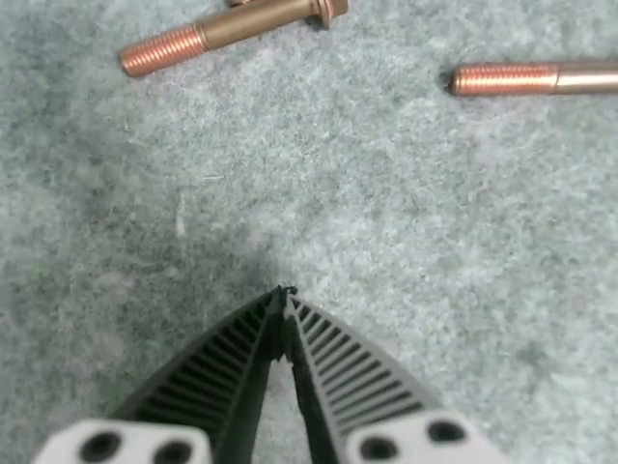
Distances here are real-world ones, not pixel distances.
- range the point at (540, 209) to the point at (66, 422): 15.9cm.
- the point at (504, 267) z distance from camera: 13.2cm.
- Distance (the point at (486, 35), the point at (604, 172)): 5.5cm.
